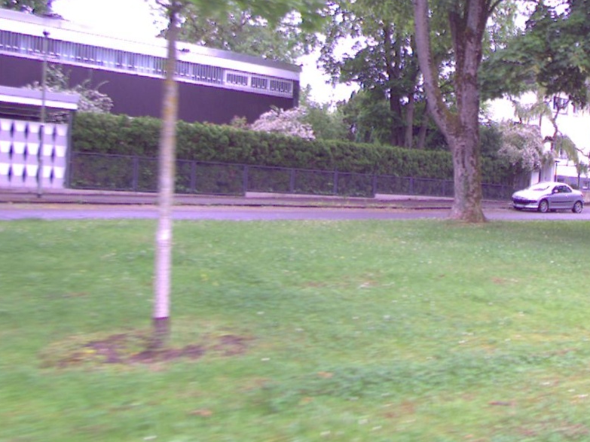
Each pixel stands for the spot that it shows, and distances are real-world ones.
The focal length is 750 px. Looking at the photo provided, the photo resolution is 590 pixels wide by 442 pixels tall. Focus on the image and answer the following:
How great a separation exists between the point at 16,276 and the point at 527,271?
5801 mm

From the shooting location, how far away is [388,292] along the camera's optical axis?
741cm

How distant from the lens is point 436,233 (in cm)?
1430

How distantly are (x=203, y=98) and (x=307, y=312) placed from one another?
1150 inches

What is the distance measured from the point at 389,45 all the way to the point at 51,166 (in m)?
17.2

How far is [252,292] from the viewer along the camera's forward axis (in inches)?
281

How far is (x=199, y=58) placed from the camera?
34.6 metres

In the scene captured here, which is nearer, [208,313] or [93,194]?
[208,313]

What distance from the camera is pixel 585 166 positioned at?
40.4 metres

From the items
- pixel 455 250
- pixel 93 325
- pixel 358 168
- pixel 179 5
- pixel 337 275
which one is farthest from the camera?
pixel 358 168

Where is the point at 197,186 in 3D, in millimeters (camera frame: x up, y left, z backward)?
(1234, 3401, -28683)

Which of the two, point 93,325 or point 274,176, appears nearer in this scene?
point 93,325

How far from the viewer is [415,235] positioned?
46.0 ft

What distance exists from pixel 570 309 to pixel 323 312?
2425mm

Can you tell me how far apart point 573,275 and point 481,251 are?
8.63 ft

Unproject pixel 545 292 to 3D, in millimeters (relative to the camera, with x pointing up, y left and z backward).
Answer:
(-750, -2661, -7682)

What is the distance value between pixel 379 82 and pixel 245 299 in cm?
2952

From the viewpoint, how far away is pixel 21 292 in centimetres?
747

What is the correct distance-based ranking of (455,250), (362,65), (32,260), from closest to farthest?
(32,260) → (455,250) → (362,65)

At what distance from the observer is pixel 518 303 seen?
7.11 m

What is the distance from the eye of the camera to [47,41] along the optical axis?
1232 inches

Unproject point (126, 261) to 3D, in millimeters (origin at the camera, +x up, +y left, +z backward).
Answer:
(-450, 1902, -9386)

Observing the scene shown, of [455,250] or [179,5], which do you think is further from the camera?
[455,250]
